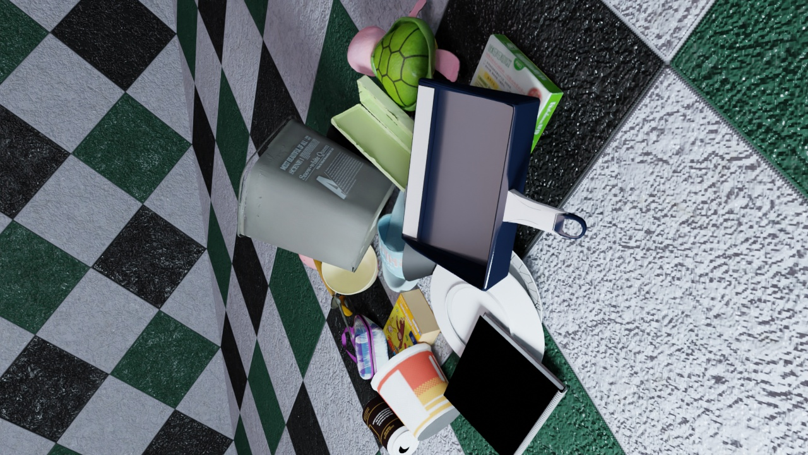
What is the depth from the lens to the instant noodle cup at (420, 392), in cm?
99.9
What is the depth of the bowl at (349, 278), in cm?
118.6
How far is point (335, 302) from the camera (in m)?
1.213
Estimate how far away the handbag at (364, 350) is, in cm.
127.0
